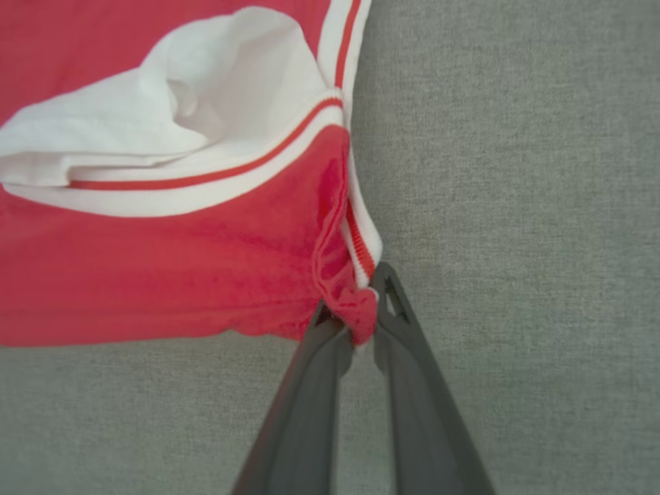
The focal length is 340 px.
Work out how far the point at (478, 381) is from the camera's viewpoint. Tell me briefly.
The depth is 123 mm.
the point at (120, 352) vs the point at (226, 243), which is further away
Tell me briefly.
It's the point at (120, 352).
Is it the case that the point at (480, 424) lies farther from the camera than the point at (1, 229)? Reply YES or NO.
NO
The point at (150, 313): more than 300 mm from the lens or not? Reply YES or NO.
NO
How far away from the viewer does the point at (479, 167) sit? Tell me briefly.
I'd say 125 mm.
If you measured straight from the point at (226, 243) to the point at (1, 229) with a ruler, what would you get? Tell me briefly.
Somewhere around 112 mm.
